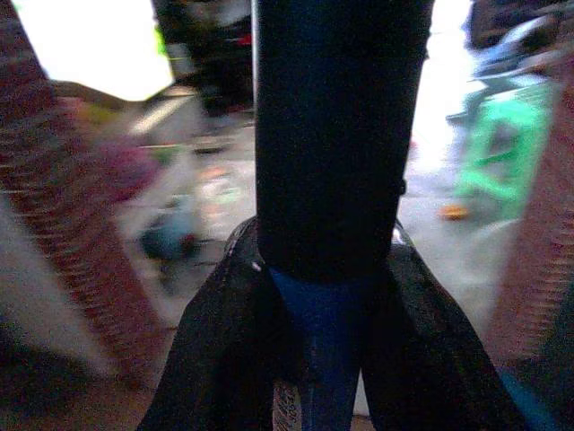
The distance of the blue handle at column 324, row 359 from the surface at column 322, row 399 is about 1.2 cm.
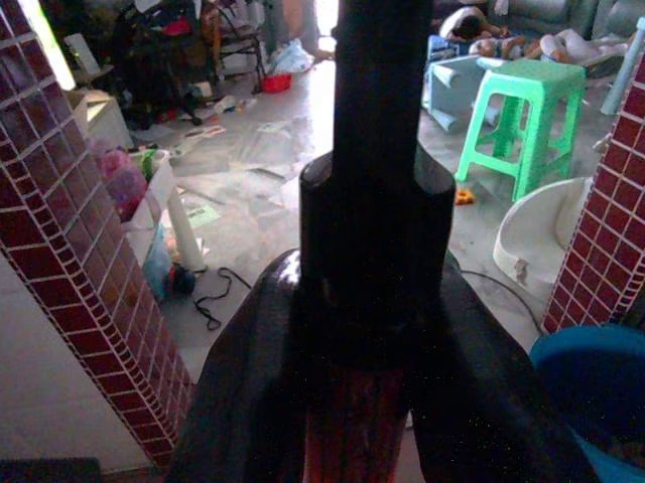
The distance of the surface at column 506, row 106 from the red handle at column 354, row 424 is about 176.3 cm.
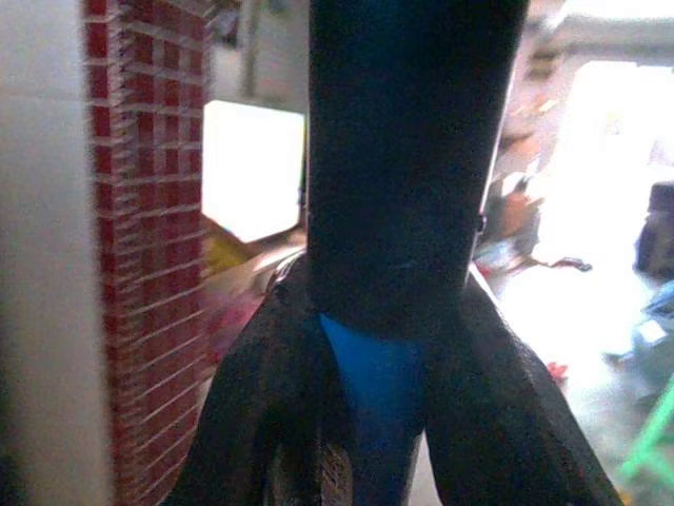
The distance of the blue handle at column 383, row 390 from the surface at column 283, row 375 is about 1.8 cm.
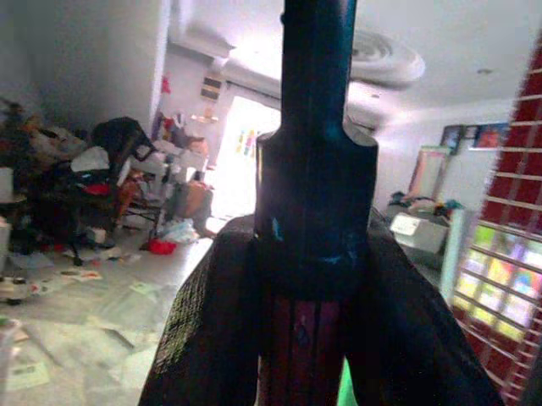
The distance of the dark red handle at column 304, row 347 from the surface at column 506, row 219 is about 71.2 cm.
